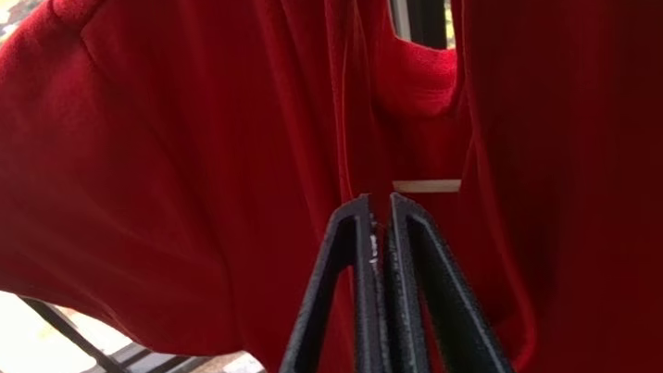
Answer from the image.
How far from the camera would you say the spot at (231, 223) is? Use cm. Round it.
Somewhere near 20 centimetres.
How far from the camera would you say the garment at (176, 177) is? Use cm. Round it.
Somewhere near 20 centimetres.
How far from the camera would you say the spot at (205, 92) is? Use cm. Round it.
Somewhere near 19 centimetres.
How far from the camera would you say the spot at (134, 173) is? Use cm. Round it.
Somewhere near 19 centimetres.
